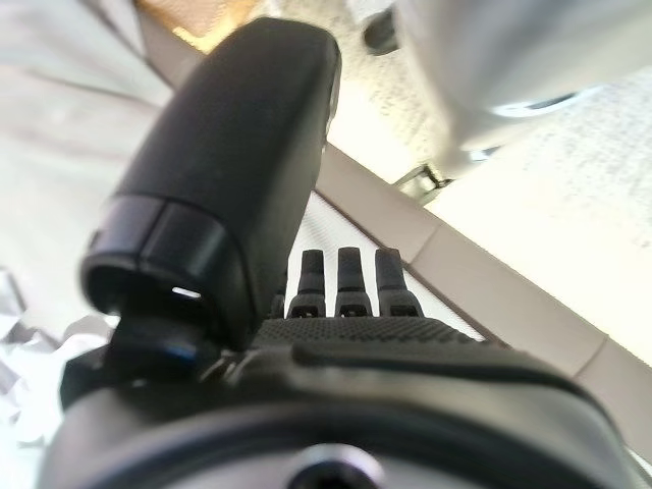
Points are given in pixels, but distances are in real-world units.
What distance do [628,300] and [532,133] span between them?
1.079ft

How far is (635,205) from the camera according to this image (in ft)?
1.617

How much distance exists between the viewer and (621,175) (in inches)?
19.39

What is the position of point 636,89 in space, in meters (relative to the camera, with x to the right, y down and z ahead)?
(0.527, -0.242, 0.470)

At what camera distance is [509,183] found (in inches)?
21.42

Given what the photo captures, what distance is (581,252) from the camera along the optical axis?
528 mm

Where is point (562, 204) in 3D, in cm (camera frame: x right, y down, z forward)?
(44.6, -6.6, 52.5)

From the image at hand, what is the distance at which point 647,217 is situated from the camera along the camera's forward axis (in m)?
0.490

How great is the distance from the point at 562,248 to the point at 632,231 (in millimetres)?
102

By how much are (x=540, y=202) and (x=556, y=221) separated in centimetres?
4.3

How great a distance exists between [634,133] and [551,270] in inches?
9.77

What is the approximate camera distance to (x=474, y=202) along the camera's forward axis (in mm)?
565

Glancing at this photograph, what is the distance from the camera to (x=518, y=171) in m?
0.538

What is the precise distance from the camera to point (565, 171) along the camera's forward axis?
1.693ft

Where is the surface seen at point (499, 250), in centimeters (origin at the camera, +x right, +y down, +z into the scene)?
(36.4, 1.3, 56.6)

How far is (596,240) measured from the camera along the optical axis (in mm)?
519

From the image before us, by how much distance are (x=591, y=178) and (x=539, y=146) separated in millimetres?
97
